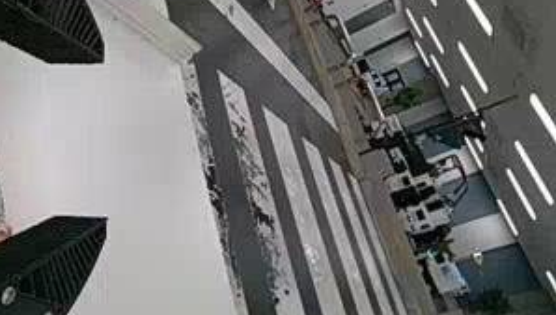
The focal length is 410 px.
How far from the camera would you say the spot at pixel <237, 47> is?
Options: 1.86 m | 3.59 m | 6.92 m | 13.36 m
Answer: 3.59 m
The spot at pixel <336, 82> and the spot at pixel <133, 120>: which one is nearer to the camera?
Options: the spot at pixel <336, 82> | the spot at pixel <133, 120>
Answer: the spot at pixel <133, 120>
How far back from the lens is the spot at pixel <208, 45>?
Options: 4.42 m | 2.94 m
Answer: 2.94 m
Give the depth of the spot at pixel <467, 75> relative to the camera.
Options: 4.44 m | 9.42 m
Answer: 9.42 m
